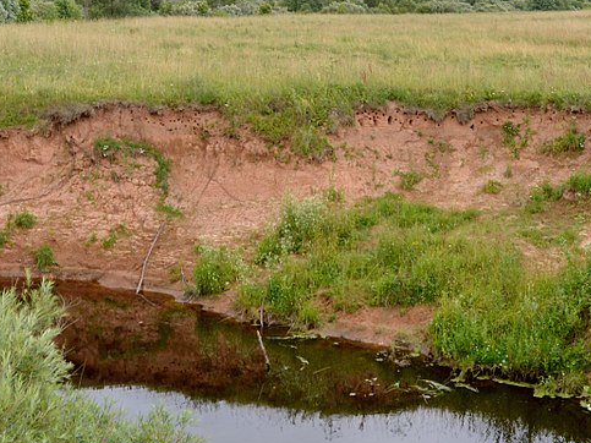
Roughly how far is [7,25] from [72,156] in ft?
54.3

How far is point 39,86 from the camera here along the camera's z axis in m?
25.3

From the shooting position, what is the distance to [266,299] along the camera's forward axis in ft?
63.3

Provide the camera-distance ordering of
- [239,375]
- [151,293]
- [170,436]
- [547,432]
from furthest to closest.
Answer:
[151,293], [239,375], [547,432], [170,436]

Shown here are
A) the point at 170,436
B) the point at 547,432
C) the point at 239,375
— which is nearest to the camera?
the point at 170,436

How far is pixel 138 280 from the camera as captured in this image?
21.3m

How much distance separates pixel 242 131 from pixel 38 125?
509cm

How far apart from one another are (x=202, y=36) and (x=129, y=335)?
1842 cm

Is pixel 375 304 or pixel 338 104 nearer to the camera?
pixel 375 304

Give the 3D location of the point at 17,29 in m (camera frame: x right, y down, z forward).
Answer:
(-9.82, -6.78, 34.33)

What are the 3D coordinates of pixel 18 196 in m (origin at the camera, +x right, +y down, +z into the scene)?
(-6.59, -0.61, 23.40)

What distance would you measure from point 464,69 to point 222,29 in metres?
14.3

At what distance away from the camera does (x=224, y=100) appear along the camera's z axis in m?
24.2

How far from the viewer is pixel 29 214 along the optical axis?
2295 cm

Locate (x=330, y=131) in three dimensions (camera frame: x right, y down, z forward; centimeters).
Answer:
(86, -219, 2361)

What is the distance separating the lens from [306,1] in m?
74.3

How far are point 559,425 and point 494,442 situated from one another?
108cm

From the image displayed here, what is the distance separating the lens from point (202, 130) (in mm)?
23989

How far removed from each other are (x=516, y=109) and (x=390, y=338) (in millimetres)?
8262

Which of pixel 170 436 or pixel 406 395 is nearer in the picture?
pixel 170 436

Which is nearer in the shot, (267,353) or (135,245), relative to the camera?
(267,353)

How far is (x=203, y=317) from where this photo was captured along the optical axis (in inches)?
771

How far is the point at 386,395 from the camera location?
51.5 ft
